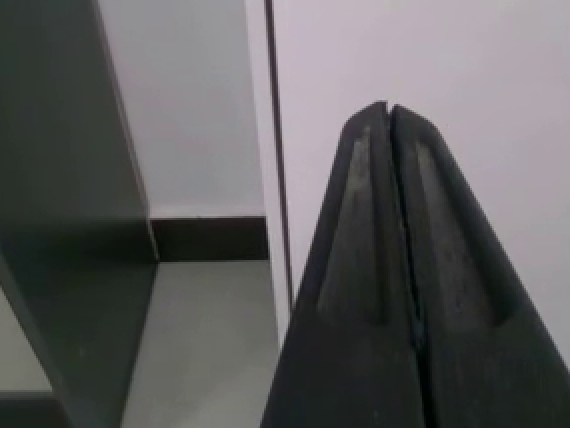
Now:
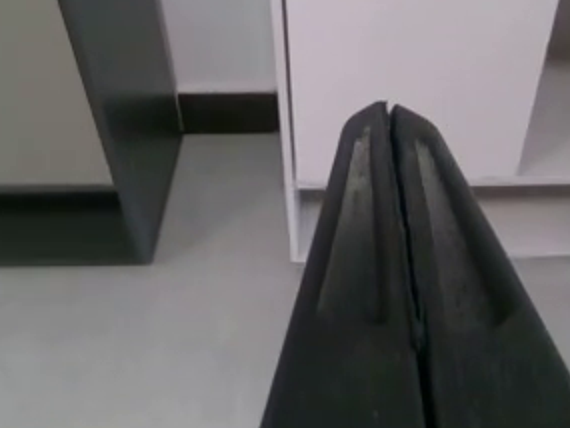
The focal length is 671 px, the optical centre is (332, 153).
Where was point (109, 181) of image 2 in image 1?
[41, 380]
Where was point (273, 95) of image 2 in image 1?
[263, 216]
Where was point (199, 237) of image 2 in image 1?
[174, 418]
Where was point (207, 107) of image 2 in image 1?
[189, 230]
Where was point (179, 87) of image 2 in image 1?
[151, 211]
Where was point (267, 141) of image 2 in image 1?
[260, 272]
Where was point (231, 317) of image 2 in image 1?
out of view
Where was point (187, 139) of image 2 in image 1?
[164, 268]
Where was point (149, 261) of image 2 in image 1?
out of view
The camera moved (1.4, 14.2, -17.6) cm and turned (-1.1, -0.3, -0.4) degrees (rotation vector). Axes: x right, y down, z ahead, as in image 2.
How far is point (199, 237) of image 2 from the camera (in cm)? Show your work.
Match in image 1: (174, 418)
Lens distortion: small
Corrected for the turn = (174, 418) rotated by (1.1, 0.3, 0.4) degrees = (177, 402)
Parallax in y = 402 - 237 = 165 px
Pixels from centre = 402 - 153 = 249 px
Depth = (focal length * move down - pixels from centre * move ahead) / parallax = (671 * 14.2 - 249 * (-17.6)) / 165 = (9528.2 - (-4382.4)) / 165 = 13910.6 / 165 = 84.3 cm
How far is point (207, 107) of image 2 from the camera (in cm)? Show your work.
Match in image 1: (189, 230)
Lens distortion: small
Corrected for the turn = (189, 230) rotated by (1.1, 0.3, 0.4) degrees = (192, 216)
Parallax in y = 216 - 107 = 109 px
Pixels from centre = 216 - 153 = 63 px
Depth = (focal length * move down - pixels from centre * move ahead) / parallax = (671 * 14.2 - 63 * (-17.6)) / 109 = (9528.2 - (-1108.8)) / 109 = 10637 / 109 = 97.6 cm
